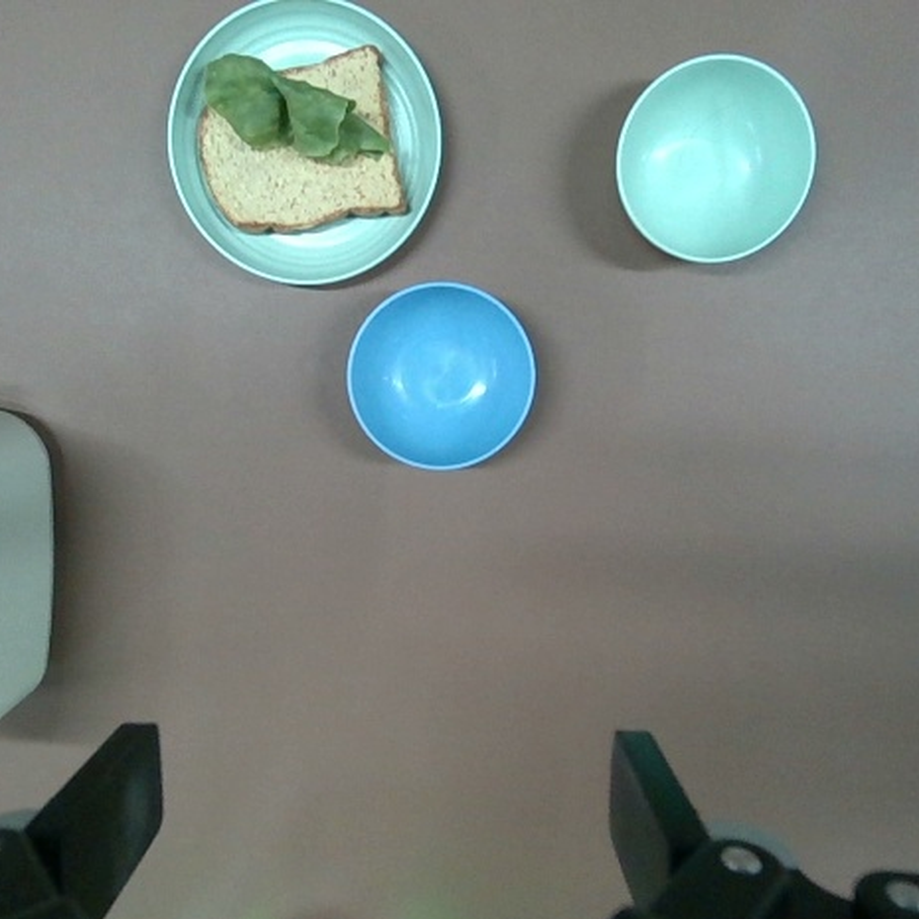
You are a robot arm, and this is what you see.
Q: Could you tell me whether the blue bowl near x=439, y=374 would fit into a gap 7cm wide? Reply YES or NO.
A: NO
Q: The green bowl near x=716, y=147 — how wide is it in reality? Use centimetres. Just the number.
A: 13.4
